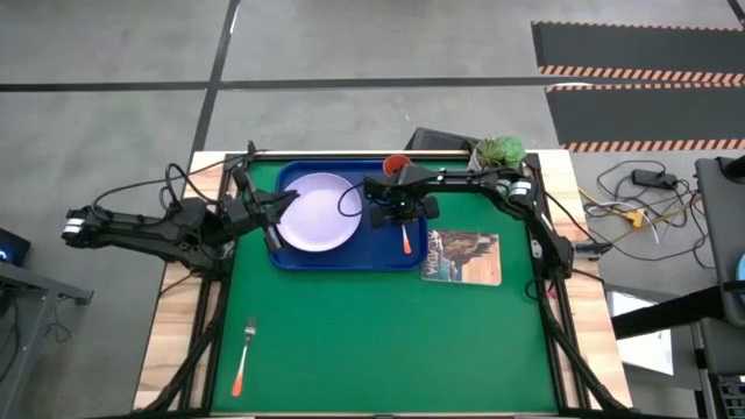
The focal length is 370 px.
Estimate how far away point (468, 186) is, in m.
0.762
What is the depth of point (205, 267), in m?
0.900
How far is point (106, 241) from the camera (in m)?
0.807
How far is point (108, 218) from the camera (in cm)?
74.6
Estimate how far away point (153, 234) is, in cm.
74.7
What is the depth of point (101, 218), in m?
0.744
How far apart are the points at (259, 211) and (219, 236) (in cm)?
9.1
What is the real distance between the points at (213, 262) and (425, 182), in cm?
55.9
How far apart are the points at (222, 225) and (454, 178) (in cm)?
47.8
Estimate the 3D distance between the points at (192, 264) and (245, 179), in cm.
30.3
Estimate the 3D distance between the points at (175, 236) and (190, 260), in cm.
16.1
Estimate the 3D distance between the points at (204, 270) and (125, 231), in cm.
21.3
